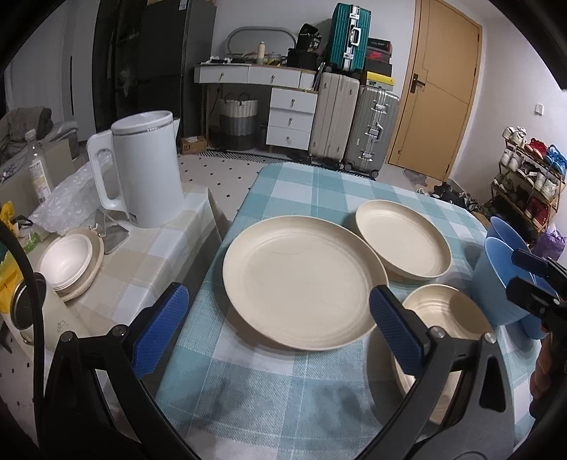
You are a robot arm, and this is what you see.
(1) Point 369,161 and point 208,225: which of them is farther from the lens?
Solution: Point 369,161 sits farther back.
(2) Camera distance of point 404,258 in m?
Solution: Looks like 0.30 m.
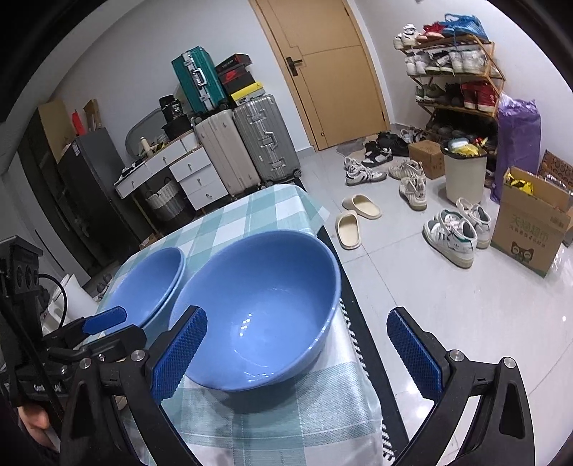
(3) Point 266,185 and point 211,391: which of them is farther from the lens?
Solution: Point 266,185 sits farther back.
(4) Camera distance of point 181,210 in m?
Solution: Looks like 1.80 m.
